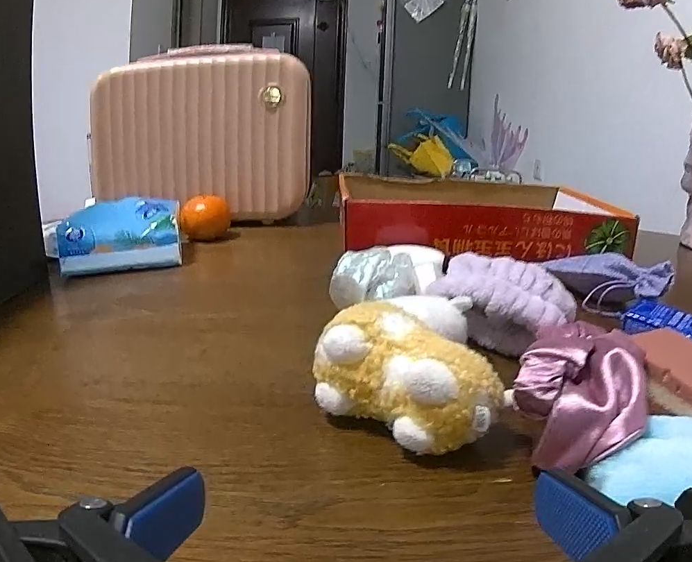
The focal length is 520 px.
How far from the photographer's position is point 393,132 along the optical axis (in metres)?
3.10

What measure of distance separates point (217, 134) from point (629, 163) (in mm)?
1220

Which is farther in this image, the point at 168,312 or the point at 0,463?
the point at 168,312

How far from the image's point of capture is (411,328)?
0.839 ft

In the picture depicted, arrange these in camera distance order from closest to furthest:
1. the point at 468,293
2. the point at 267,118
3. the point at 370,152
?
the point at 468,293
the point at 267,118
the point at 370,152

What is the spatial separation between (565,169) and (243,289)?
1.65m

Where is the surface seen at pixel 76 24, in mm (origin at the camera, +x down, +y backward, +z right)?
(-1485, -2381, -1514)

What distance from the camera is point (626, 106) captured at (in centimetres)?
133.8

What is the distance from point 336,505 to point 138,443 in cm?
11.1

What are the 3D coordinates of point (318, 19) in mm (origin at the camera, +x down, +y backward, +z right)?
(-2470, -4450, -281)

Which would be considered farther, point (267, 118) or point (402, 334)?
point (267, 118)

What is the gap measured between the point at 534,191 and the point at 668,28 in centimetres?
87.7

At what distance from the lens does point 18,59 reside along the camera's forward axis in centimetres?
40.4

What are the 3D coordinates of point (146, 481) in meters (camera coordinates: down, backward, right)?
(0.090, -0.215, -0.094)

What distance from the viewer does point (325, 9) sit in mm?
4420

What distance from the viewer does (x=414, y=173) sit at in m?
3.09

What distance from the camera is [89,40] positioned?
2.42m

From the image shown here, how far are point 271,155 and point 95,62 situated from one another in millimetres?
2476

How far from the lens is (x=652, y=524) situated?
0.08m

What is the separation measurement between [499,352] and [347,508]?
18.5 cm

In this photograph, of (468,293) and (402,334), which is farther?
(468,293)

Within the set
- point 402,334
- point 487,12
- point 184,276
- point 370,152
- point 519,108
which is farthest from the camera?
point 370,152

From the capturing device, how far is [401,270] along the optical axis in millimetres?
384
